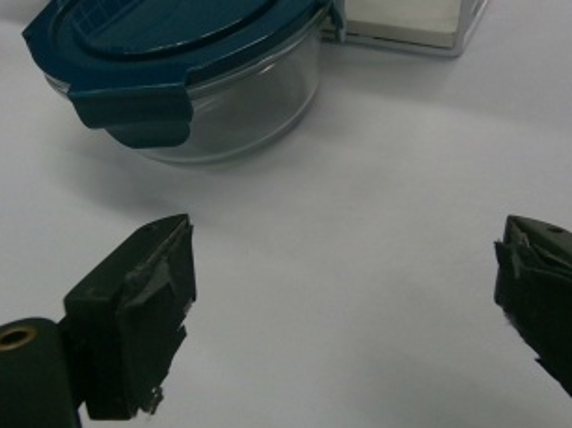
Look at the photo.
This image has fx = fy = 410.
Operator: Guess how far point (207, 246) is from the lens.
Robot: approximately 0.194 metres
Operator: Point (250, 129) is how far from the camera?
Robot: approximately 0.202 metres
Operator: Tell me the distance from the viewpoint to point (34, 40).
Robot: approximately 0.196 metres
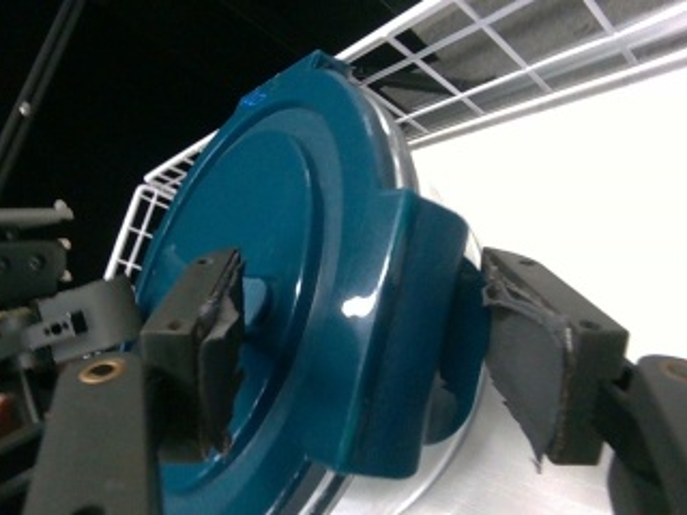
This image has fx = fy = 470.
Operator: Guess how far point (198, 320) is from the lens.
Robot: approximately 0.071 metres
Operator: Point (174, 419) is how far from the camera?
Robot: approximately 0.071 metres
Operator: Tell me the distance from the viewpoint to point (106, 209).
Robot: approximately 0.854 metres
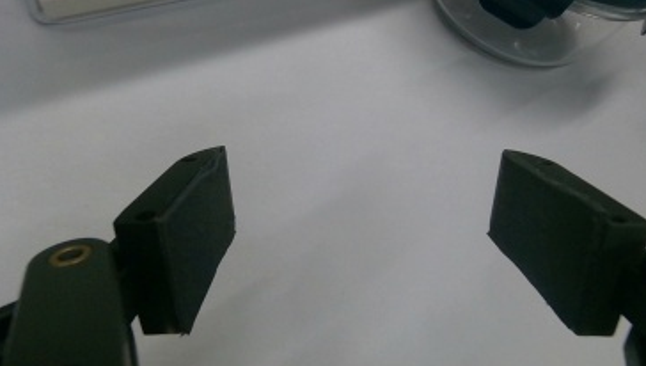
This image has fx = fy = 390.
Operator: Guess how far point (504, 114) is from the lens.
Robot: approximately 0.229 metres
Operator: Point (417, 347) is how far from the camera?
Robot: approximately 0.150 metres
Operator: Tell me the distance from the viewpoint to point (197, 50).
Robot: approximately 0.204 metres
